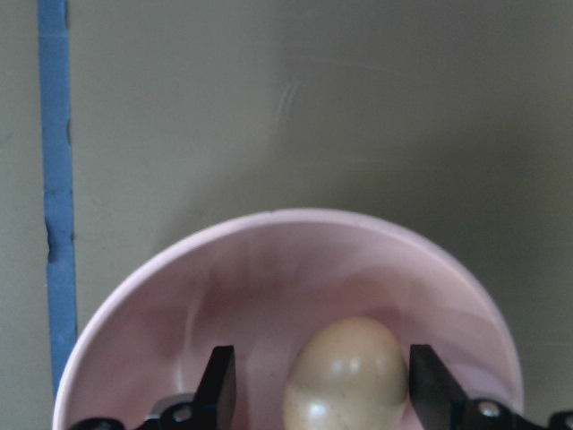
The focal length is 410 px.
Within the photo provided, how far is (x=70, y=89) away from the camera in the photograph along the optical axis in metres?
0.146

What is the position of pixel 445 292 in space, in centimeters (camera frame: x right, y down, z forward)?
(5.0, 2.5, 13.3)

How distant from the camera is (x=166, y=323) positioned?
14.2 cm

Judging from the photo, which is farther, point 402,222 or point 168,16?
point 402,222

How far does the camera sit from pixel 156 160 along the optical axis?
0.152 metres

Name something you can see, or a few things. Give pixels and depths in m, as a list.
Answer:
- egg (345,372): 0.136 m

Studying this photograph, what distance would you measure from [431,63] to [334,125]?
4.5 cm

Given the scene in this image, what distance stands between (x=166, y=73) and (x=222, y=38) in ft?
0.077

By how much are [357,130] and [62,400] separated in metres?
0.129

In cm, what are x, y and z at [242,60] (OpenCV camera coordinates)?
(-1.8, -5.6, 15.1)

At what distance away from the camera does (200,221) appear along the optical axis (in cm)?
15.7

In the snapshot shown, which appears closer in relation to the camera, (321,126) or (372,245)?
(372,245)

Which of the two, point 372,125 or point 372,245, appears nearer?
point 372,245

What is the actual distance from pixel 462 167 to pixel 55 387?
0.185 metres

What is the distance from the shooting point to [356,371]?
13.6cm

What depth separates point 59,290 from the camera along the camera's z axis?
157 mm

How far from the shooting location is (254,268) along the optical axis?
148 millimetres

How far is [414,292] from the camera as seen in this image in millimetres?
143
